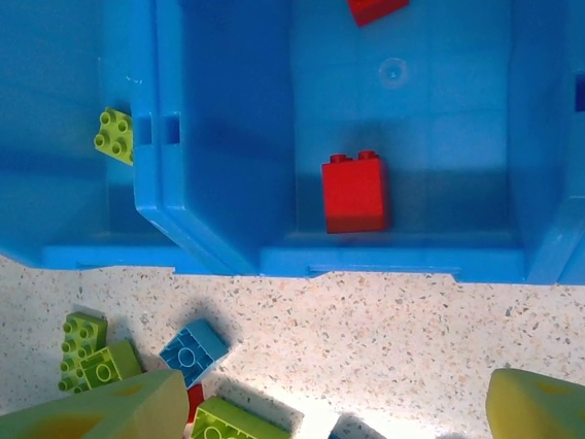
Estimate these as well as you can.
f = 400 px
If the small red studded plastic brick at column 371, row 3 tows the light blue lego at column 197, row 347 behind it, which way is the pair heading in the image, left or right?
Right
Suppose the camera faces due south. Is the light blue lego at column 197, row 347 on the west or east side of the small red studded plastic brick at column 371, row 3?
East
